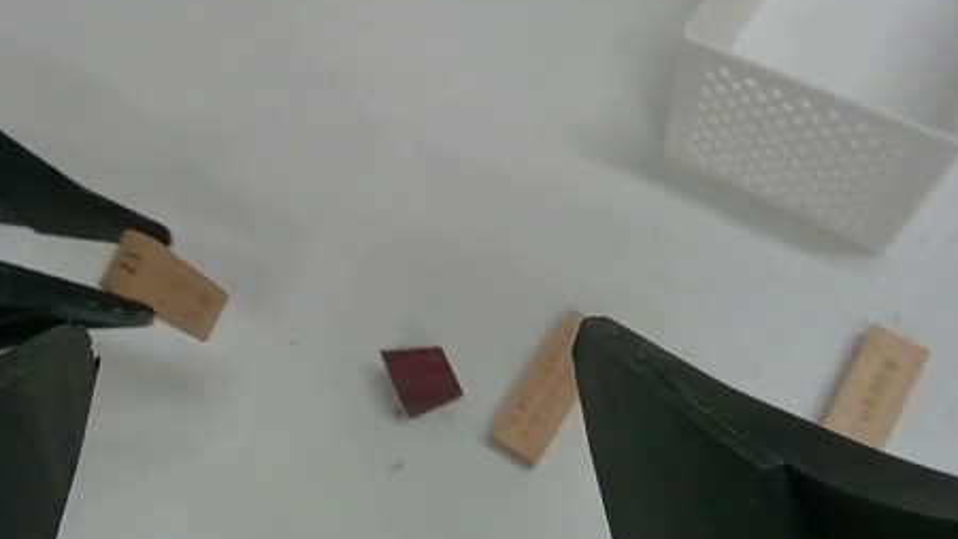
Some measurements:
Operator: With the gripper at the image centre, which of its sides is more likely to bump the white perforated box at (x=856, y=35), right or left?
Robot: Right.
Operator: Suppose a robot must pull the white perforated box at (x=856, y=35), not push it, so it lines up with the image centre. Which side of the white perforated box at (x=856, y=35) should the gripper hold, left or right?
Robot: Left.
